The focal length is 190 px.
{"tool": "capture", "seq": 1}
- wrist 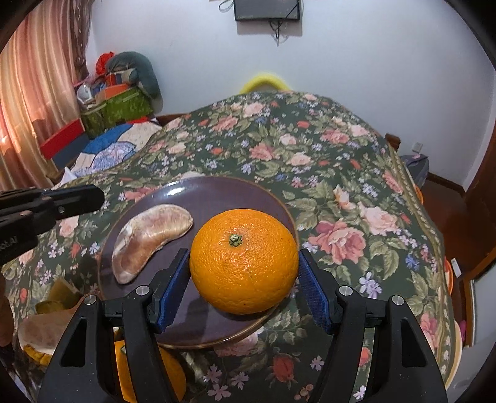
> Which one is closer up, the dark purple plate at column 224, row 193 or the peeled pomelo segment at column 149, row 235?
The peeled pomelo segment
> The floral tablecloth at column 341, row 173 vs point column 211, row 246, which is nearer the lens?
Point column 211, row 246
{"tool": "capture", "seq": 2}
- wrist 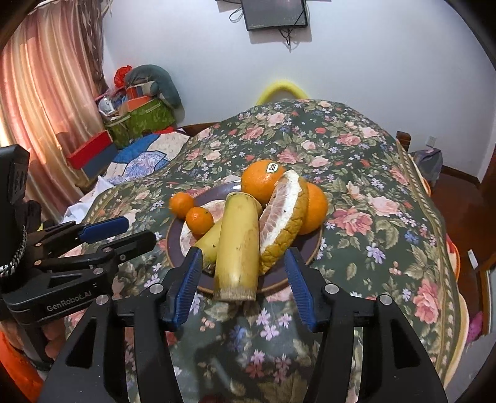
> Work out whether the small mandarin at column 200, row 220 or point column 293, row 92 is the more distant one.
Point column 293, row 92
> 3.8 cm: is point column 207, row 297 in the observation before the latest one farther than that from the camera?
Yes
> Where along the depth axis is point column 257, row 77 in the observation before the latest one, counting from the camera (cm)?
107.8 cm
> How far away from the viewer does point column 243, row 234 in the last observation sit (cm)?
16.1 cm
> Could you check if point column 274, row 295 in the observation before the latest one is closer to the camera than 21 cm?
Yes
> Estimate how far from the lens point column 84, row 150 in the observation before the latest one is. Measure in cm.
68.4 cm
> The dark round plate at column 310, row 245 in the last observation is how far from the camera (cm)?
19.4 cm
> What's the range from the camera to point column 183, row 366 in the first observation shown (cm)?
9.8 cm
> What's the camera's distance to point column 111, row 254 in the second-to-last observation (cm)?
15.7 cm
